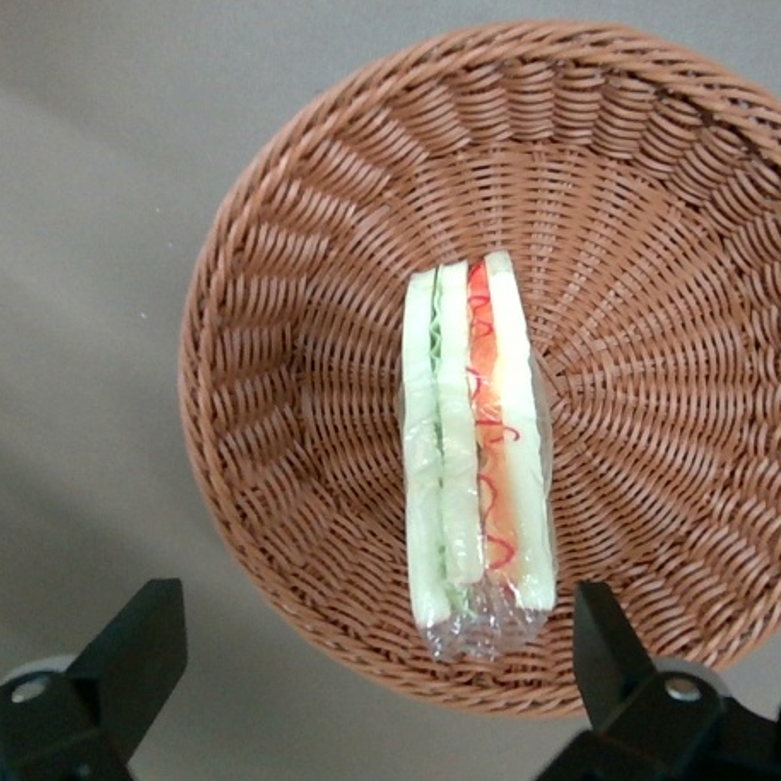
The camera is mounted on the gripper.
Determine the axial distance between the fingertips and the sandwich.
A) 0.073 m
B) 0.123 m
C) 0.044 m
A) 0.073 m

If you want to line up with the sandwich, is it a left or a right move?
A) left
B) right
B) right

How far are the gripper fingertips from the basket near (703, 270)?
A) 0.321 m
B) 0.214 m
B) 0.214 m

